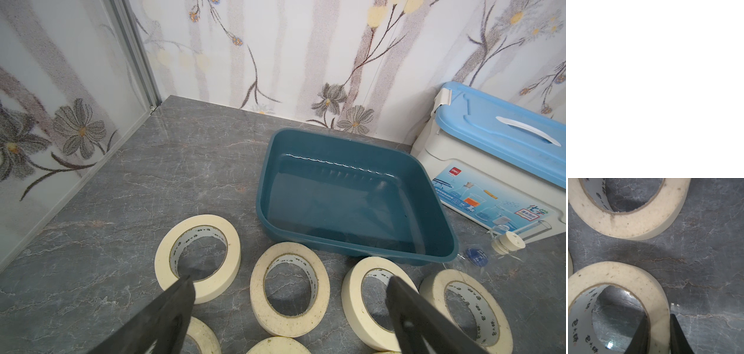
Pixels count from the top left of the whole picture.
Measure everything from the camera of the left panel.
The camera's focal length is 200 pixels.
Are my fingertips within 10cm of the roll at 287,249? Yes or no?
No

